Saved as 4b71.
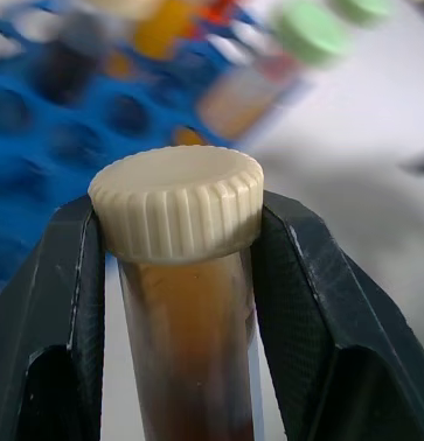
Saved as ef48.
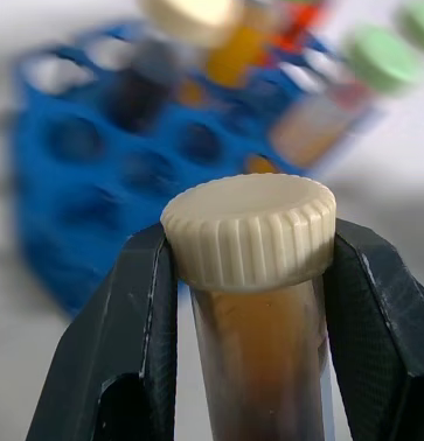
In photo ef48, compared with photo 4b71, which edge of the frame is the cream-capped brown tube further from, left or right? Left.
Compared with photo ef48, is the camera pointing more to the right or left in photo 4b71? Right.
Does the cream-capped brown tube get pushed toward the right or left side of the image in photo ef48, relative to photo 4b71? Right.
